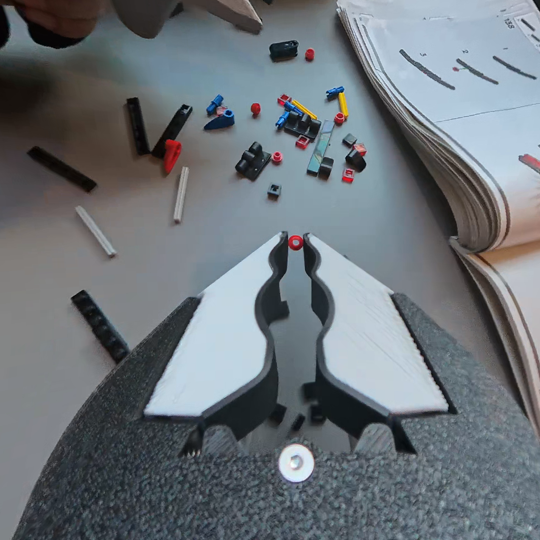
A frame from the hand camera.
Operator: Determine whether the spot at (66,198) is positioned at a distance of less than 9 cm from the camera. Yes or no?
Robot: No
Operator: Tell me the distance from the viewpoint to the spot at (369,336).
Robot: 8.0 cm
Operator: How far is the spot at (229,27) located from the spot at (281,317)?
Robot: 24.5 cm
